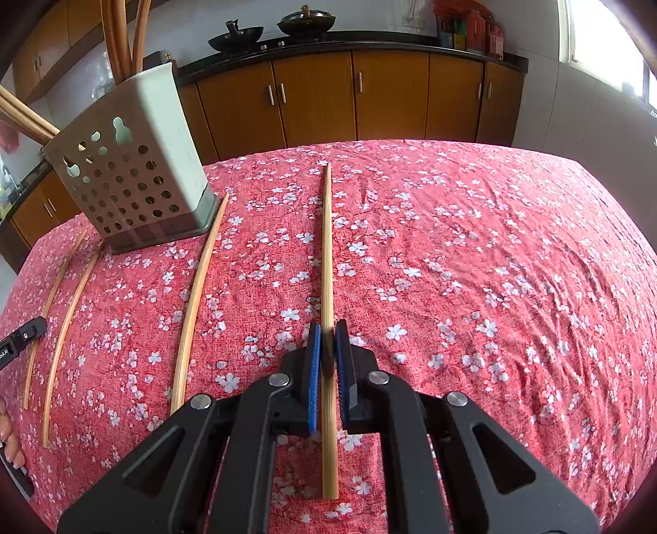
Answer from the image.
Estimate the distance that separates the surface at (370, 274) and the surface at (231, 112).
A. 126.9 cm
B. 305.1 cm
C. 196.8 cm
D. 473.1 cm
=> A
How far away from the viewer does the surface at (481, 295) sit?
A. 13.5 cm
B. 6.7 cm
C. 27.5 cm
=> A
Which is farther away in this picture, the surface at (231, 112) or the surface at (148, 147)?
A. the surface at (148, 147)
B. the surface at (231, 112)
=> B
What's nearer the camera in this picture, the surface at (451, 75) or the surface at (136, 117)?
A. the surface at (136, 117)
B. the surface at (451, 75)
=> A
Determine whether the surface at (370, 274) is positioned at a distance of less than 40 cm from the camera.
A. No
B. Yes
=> B
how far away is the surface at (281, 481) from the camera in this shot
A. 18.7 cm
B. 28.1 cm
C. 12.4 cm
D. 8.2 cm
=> D
